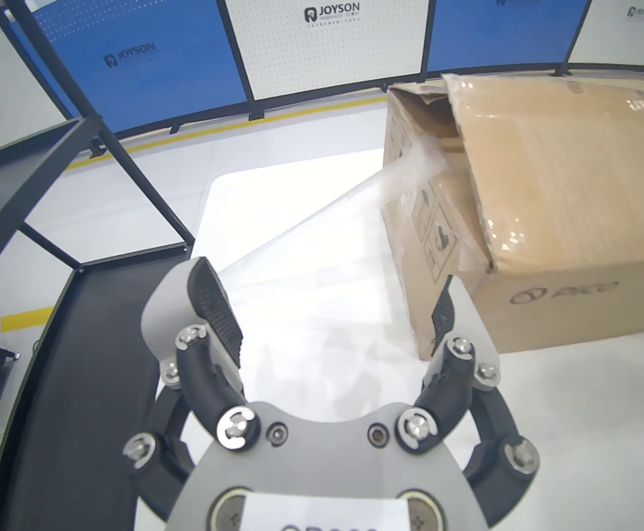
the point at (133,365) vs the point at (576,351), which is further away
The point at (133,365), by depth.
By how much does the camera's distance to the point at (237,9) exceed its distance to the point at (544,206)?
Approximately 140.1 centimeters.
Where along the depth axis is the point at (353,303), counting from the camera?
It's about 28.6 centimeters away.
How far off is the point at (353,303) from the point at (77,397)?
Approximately 58.7 centimeters.
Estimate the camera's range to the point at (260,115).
The depth is 208.0 centimeters.
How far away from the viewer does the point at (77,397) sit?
Depth: 43.4 centimeters.
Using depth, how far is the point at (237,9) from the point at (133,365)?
approx 226.1 centimeters
